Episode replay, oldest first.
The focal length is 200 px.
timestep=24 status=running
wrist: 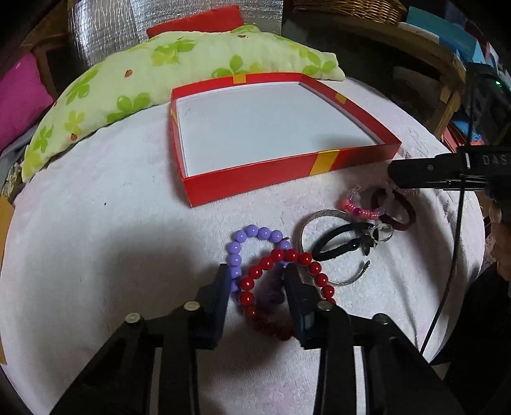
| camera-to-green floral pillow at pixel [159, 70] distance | 0.269 meters |
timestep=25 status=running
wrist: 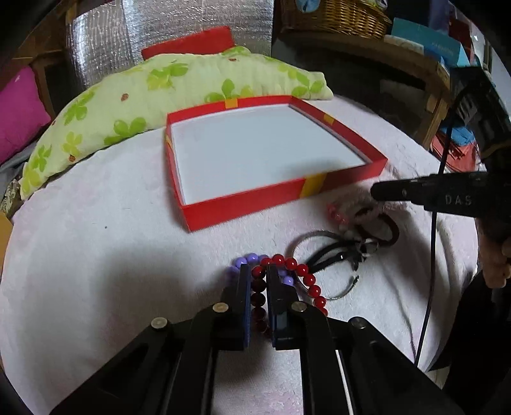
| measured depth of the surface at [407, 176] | 0.249 meters |
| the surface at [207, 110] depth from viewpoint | 0.328 meters |
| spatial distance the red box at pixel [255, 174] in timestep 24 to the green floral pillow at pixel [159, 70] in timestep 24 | 0.340 meters |
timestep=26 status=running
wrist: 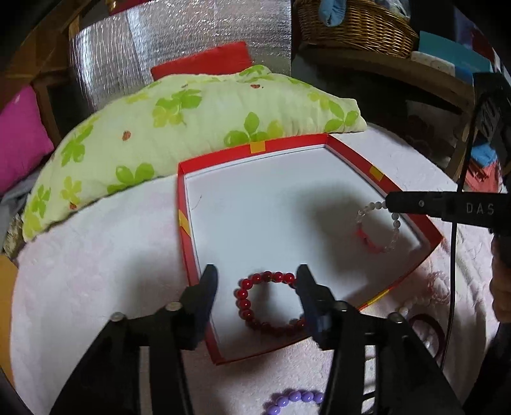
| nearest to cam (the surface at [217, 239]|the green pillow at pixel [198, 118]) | the surface at [217, 239] |
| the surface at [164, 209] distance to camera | 0.250 meters |
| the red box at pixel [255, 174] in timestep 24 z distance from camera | 0.155 meters |
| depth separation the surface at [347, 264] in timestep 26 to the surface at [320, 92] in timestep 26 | 0.216 meters |
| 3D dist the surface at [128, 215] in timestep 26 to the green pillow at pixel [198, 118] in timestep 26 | 0.198 meters |
